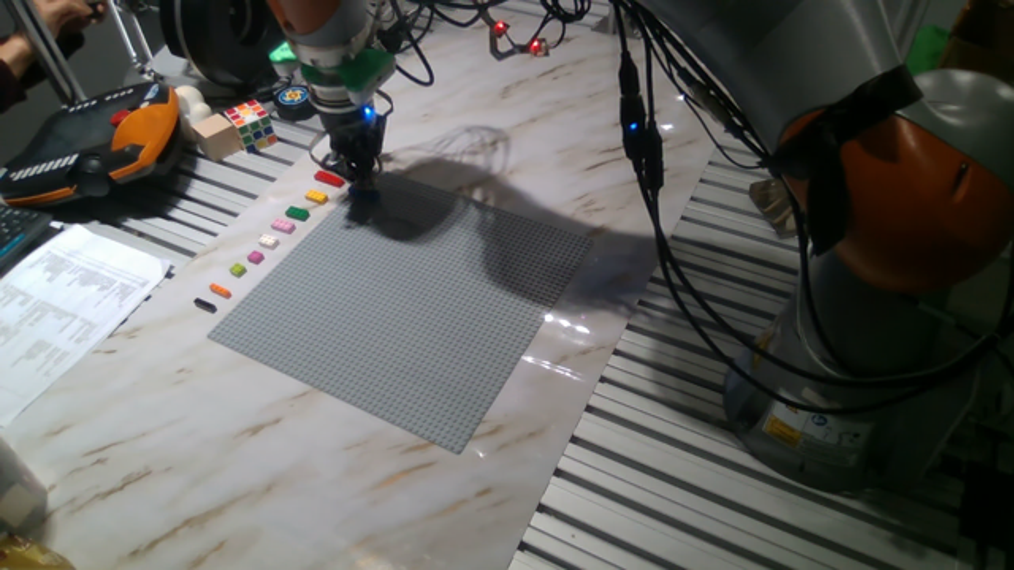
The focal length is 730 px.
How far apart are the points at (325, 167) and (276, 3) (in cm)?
25.2
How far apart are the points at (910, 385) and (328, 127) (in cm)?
75.2
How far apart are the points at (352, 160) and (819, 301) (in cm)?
66.6
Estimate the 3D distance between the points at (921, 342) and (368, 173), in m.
0.765
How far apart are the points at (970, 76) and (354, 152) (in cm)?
74.2
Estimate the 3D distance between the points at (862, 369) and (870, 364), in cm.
0.8
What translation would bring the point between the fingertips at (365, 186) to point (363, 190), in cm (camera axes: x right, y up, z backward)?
0.0, -0.9, 1.0
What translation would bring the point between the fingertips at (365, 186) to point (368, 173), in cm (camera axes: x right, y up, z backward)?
0.9, 1.7, 1.9
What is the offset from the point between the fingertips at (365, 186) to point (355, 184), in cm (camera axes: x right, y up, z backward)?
-0.9, -0.1, 2.6
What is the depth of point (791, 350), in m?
0.699
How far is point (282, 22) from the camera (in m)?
0.841
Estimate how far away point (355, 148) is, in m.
1.021
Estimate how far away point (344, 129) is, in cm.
97.8
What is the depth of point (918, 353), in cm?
64.8
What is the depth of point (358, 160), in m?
1.044
